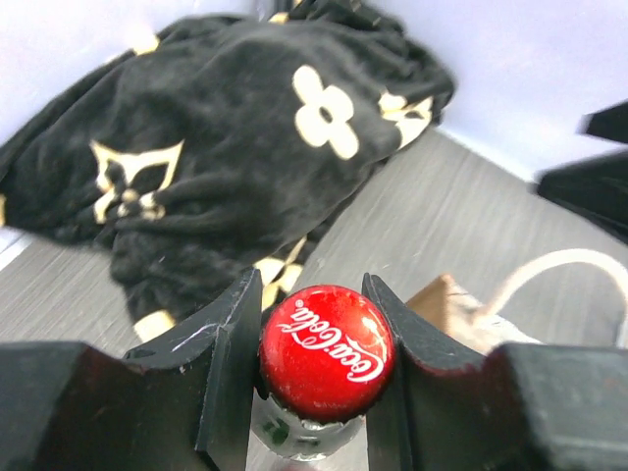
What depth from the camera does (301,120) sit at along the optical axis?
1.405 ft

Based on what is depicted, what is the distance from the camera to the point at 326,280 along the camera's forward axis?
50.3cm

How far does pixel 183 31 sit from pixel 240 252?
12.29 inches

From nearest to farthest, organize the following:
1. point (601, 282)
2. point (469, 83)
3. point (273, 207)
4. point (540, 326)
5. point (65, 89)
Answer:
point (273, 207) → point (65, 89) → point (540, 326) → point (601, 282) → point (469, 83)

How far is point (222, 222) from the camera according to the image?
0.40 m

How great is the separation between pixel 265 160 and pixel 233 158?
0.111 feet

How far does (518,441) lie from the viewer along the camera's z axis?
31 mm

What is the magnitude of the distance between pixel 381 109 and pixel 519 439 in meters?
0.59

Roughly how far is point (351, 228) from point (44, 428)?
0.52m

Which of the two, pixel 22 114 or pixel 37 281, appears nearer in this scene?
pixel 22 114

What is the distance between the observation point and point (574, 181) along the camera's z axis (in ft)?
0.65

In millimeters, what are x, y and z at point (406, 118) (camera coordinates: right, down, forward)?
(142, -183, 589)

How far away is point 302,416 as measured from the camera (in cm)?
8.2

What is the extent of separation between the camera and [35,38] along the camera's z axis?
0.38 metres

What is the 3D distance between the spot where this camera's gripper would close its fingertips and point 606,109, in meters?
0.24

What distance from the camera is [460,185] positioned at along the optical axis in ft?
2.00

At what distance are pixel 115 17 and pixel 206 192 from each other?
249 mm

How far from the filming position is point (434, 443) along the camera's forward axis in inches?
1.19

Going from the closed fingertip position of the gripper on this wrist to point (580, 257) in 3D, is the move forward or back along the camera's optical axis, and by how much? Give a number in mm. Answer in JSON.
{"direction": "forward", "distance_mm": 136}

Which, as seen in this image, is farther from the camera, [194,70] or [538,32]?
[538,32]

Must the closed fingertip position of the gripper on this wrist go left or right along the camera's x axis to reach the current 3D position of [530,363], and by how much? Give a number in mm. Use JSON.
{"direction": "right", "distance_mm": 22}

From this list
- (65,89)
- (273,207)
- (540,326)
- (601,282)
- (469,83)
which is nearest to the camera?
(273,207)

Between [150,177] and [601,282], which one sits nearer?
[150,177]

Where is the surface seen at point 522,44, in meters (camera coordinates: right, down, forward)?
(0.305, -0.282, 0.556)

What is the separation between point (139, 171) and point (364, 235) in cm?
29.8

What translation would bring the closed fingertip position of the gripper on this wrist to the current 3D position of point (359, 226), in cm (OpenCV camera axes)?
(6.7, -3.3, 39.8)

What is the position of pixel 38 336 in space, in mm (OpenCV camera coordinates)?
(-307, 110, 424)
